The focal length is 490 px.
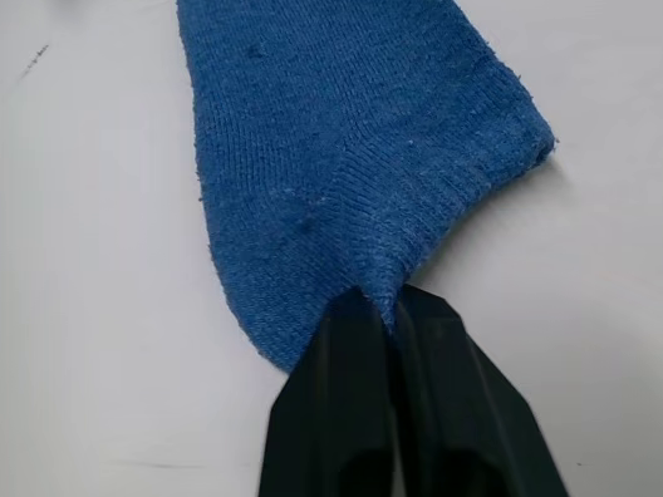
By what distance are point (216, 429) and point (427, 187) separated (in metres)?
0.063

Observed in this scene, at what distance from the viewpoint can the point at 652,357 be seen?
89mm

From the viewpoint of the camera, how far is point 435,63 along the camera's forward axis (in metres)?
0.118

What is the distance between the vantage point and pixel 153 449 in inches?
3.61

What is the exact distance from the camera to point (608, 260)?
0.319 ft

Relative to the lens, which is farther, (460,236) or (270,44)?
(270,44)

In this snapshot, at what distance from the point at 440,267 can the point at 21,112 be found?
0.409 feet

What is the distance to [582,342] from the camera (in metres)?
0.091

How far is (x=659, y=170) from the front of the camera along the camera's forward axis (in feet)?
0.343

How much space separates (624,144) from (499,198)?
0.108ft

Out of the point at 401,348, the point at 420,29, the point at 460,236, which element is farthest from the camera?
the point at 420,29

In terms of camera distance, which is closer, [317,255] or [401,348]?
[401,348]

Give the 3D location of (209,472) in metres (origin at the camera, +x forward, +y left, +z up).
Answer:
(0.089, 0.022, -0.041)

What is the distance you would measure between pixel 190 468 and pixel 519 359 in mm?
64

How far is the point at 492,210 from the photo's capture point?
0.101 m

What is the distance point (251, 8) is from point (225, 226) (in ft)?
0.236

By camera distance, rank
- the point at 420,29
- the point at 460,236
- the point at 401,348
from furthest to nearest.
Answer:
the point at 420,29 > the point at 460,236 > the point at 401,348

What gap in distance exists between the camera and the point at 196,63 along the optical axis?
13.5cm

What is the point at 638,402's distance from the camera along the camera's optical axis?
0.281 ft

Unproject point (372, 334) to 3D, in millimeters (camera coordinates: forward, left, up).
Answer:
(77, -6, -14)

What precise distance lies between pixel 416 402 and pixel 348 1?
112 mm

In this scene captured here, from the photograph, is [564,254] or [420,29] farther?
[420,29]

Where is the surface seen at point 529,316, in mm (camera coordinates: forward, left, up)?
(93, -38, -13)
